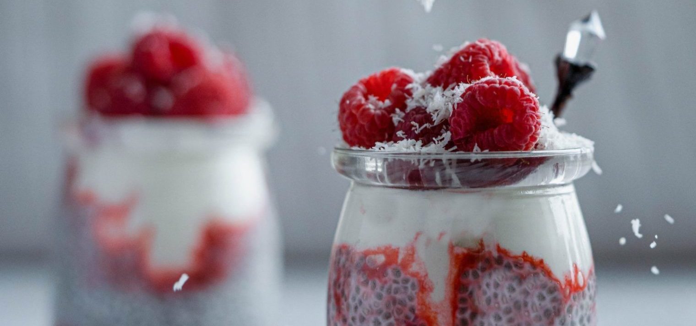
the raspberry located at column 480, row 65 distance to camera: 247 mm
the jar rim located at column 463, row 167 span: 57 mm
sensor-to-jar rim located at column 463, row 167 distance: 222 mm
